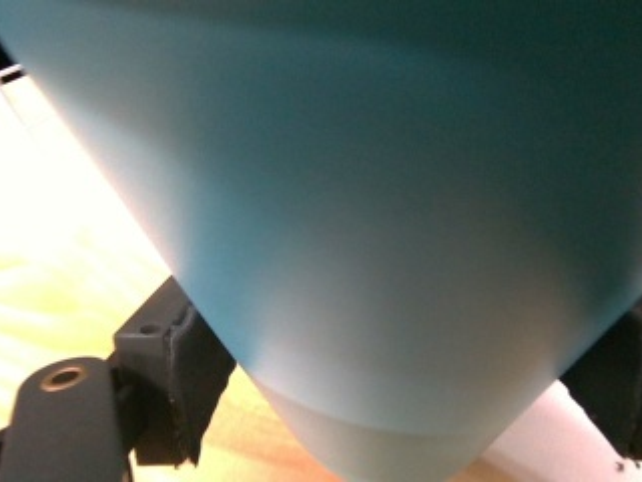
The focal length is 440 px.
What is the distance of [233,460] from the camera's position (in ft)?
0.571

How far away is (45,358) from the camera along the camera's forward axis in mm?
216

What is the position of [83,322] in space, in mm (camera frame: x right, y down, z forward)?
(-121, 41, 229)

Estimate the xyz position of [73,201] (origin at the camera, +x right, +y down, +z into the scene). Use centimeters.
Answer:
(-16.2, -2.6, 29.6)

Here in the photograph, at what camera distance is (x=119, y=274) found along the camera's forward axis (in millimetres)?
249

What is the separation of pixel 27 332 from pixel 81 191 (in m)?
0.110

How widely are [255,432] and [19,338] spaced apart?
135mm

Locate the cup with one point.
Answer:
(376, 189)

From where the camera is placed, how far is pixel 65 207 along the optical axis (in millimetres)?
292

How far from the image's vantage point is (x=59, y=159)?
0.331 meters

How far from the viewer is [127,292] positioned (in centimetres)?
24.0

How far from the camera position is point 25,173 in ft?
1.061

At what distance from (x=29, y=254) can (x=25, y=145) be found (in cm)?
12.7

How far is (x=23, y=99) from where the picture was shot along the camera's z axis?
1.316 feet
